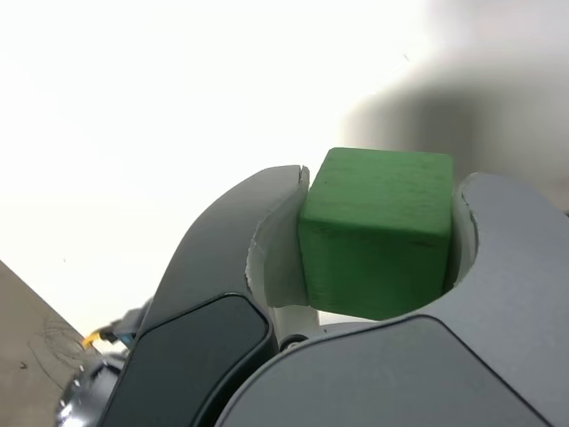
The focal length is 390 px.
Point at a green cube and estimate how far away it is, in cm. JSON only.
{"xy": [374, 219], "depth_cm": 9.6}
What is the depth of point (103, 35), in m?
0.243
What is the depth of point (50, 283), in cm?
41.8
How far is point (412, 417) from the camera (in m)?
0.049
